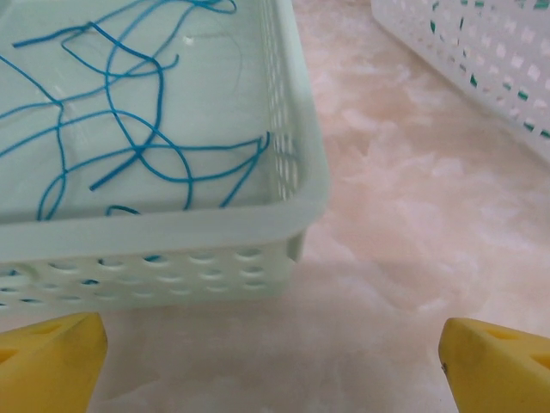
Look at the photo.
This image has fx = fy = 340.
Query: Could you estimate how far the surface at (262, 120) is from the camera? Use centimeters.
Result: It's about 21.5 cm away.
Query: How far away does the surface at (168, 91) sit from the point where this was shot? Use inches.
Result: The camera is 9.3 in from the surface at (168, 91).
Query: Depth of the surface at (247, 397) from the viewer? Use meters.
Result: Roughly 0.131 m from the viewpoint.
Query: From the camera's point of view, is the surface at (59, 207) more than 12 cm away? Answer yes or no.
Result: Yes.
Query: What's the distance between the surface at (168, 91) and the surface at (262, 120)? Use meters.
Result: I'd say 0.074 m.
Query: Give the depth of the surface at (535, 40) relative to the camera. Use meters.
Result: Close to 0.151 m.
